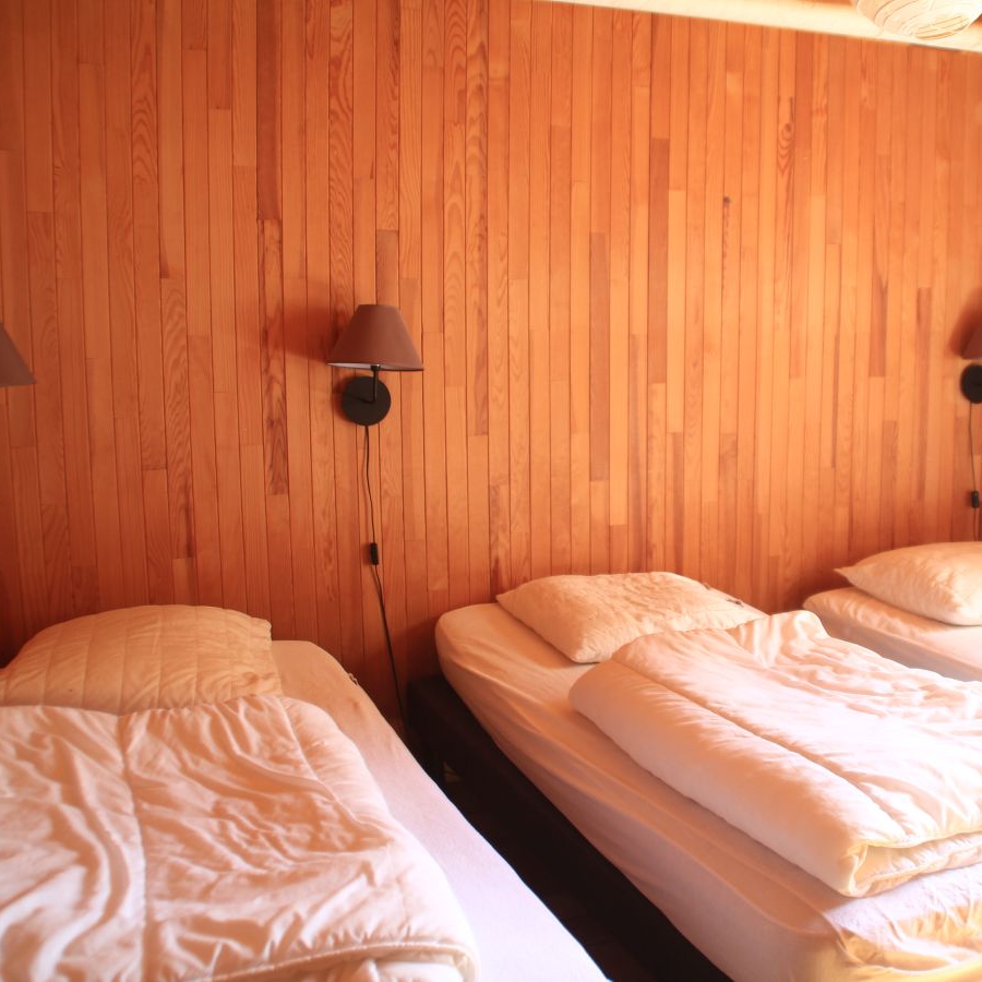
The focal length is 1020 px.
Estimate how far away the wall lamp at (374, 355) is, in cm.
276.4
